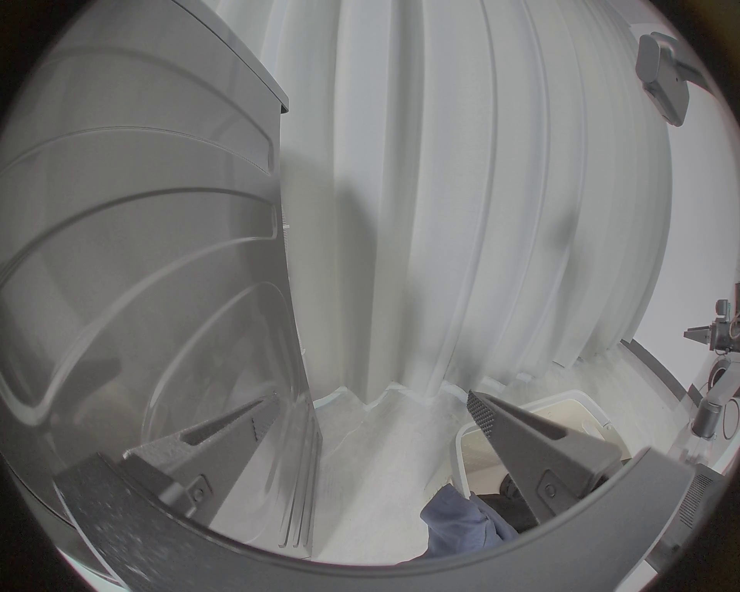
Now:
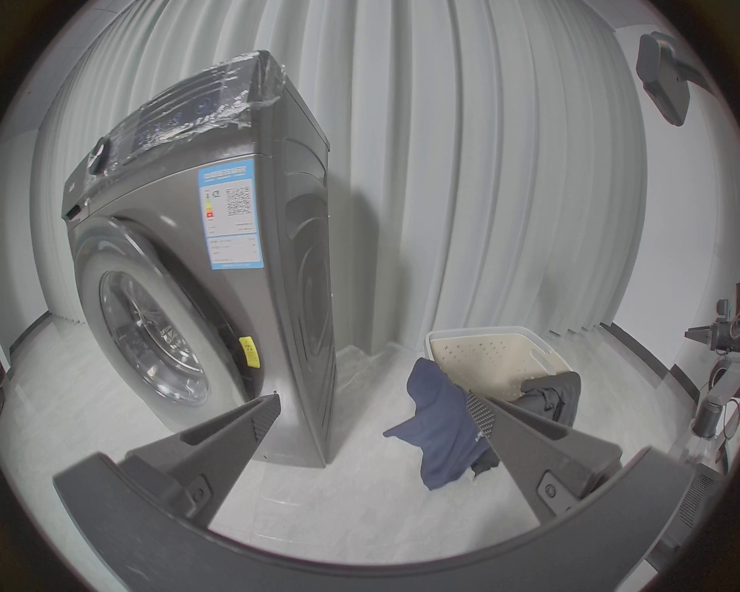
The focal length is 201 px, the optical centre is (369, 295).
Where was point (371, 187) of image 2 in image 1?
[364, 173]
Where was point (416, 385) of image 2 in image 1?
[436, 524]
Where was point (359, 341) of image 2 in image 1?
[351, 385]
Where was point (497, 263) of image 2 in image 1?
[535, 284]
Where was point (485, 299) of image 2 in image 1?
[515, 330]
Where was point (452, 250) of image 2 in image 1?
[480, 269]
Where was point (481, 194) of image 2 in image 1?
[526, 190]
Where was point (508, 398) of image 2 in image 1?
hidden
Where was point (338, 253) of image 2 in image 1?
[316, 278]
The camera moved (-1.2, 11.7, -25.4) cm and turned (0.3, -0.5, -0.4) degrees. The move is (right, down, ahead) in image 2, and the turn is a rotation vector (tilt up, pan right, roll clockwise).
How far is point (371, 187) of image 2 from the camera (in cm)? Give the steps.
In image 1: (364, 173)
Lens distortion: too large to triangulate
Depth by eye ≈ 63.5 cm
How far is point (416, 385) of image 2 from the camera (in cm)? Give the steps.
In image 1: (436, 524)
Lens distortion: too large to triangulate
Depth by eye ≈ 42.3 cm
